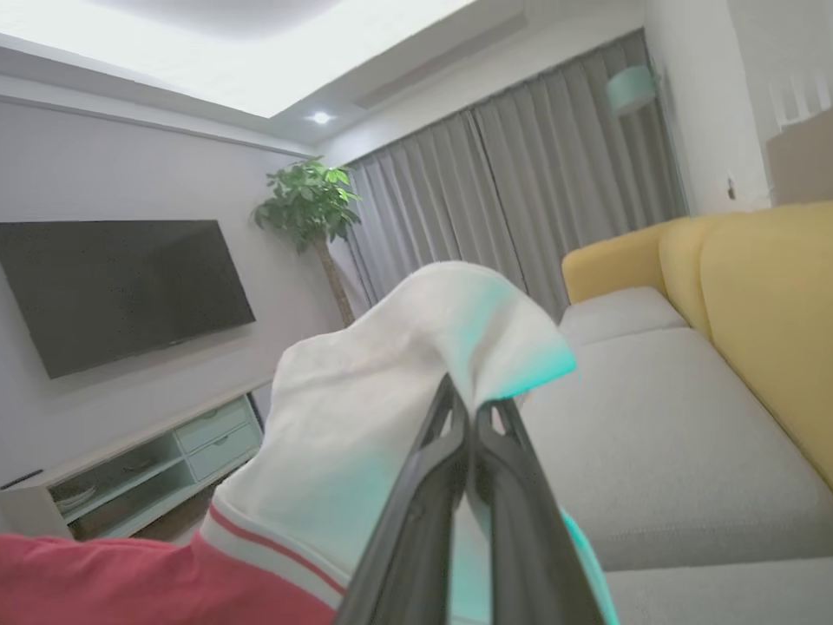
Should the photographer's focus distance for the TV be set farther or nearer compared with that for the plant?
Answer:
nearer
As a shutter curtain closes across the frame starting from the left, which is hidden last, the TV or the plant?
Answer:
the plant
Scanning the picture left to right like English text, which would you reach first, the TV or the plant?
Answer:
the TV
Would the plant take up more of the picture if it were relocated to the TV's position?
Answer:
yes
